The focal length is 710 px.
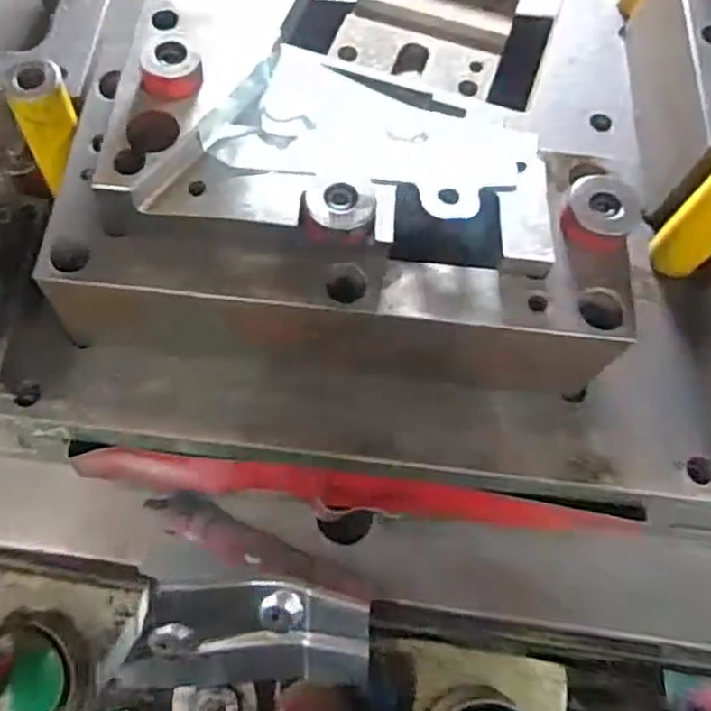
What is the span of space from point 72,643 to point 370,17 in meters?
0.69

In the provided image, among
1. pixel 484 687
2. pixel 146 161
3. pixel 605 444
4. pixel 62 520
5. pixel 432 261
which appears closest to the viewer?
pixel 146 161

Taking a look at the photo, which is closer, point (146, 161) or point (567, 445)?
point (146, 161)

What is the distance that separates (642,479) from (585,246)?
0.593ft

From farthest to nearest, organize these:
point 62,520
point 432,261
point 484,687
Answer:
point 62,520, point 484,687, point 432,261

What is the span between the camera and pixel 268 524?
612 millimetres

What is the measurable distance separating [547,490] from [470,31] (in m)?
0.50

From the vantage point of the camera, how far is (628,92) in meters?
0.67

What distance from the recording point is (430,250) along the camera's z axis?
468 mm

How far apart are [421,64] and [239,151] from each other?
0.37 metres

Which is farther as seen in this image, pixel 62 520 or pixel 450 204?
pixel 62 520

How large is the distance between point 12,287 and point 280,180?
0.23 m

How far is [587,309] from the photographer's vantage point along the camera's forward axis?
18.32 inches

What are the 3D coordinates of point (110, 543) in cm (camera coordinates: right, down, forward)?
(-24.5, 18.8, 70.0)

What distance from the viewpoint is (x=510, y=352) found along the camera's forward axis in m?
0.55

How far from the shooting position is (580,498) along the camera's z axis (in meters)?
0.54

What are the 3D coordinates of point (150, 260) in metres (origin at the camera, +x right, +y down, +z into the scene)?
(-0.136, -0.063, 0.458)

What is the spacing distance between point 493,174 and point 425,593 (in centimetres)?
34.6

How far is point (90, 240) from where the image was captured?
1.478 ft

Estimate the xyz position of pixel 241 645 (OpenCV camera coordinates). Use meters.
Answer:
(-0.093, 0.232, 0.581)

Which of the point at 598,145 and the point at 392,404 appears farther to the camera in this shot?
the point at 598,145

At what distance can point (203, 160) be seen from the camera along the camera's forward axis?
1.447ft

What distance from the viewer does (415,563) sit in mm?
624
